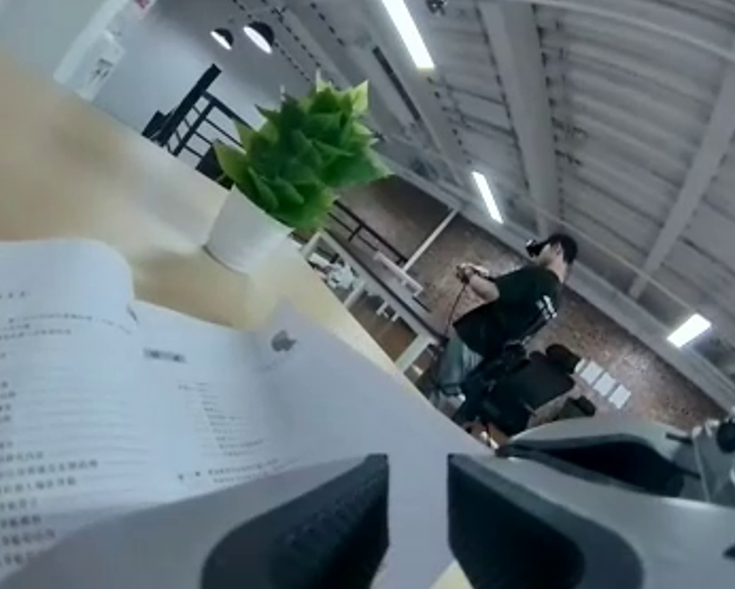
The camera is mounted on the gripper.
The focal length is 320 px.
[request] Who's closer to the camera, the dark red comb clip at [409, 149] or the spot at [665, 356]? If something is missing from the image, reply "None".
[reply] None
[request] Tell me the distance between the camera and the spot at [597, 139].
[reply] 227 cm
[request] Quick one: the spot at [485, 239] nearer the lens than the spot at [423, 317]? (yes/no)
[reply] No
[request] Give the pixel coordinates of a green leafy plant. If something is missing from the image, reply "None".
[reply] [304, 147]
